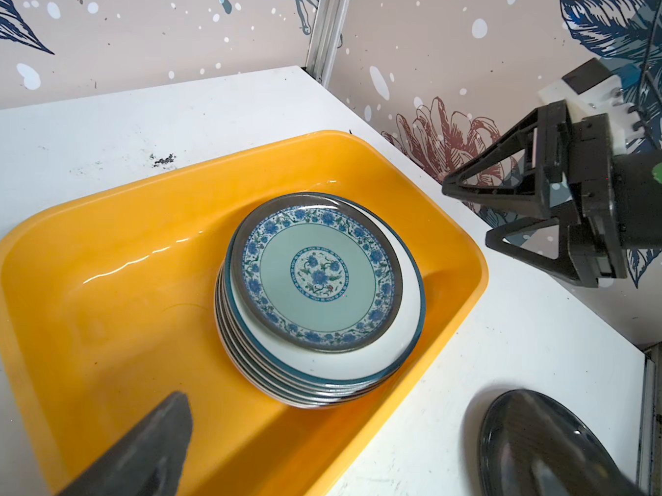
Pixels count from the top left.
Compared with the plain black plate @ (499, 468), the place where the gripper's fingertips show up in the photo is higher.
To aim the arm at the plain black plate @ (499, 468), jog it 127 mm right and 210 mm down.
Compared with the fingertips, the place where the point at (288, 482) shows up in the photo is lower.
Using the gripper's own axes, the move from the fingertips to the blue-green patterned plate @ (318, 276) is 25 mm left, 89 mm down and 180 mm forward.
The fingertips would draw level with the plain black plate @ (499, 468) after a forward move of 95 mm.
